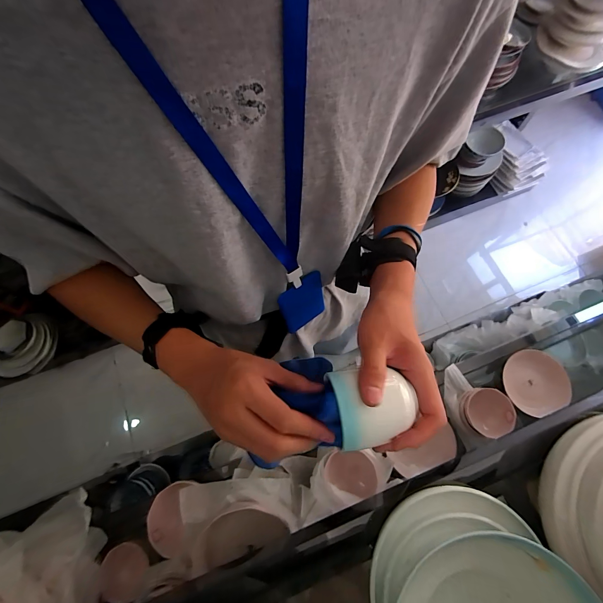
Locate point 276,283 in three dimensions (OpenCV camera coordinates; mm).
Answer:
(-31, -22, 366)

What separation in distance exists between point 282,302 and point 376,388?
0.584ft

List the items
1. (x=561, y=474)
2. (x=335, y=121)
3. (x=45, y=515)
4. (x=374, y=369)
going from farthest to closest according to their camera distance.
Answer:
1. (x=45, y=515)
2. (x=561, y=474)
3. (x=374, y=369)
4. (x=335, y=121)

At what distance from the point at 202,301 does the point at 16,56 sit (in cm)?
26.9

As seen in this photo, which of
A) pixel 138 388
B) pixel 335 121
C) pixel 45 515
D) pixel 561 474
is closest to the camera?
pixel 335 121

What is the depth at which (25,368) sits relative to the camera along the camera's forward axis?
122.6 centimetres

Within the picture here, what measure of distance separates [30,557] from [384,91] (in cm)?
92.0

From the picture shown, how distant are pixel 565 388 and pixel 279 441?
2.963ft

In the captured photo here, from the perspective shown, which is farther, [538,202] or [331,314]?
[538,202]

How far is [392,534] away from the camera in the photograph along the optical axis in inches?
16.72

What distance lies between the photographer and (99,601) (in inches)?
25.31

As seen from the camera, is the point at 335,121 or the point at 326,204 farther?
the point at 326,204

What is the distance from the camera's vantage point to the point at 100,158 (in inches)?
7.95

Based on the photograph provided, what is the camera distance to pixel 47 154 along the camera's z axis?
0.653ft

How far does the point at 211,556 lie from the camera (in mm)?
568

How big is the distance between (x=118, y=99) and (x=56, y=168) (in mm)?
79

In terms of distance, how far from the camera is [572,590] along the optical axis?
1.086 ft

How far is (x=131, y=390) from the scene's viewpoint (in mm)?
1429

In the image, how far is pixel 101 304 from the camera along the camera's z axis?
344 mm

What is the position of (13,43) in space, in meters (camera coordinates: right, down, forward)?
(-0.145, -0.130, 0.148)

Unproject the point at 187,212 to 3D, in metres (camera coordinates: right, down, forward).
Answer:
(-0.093, -0.073, 0.242)

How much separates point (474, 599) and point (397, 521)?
4.32 inches
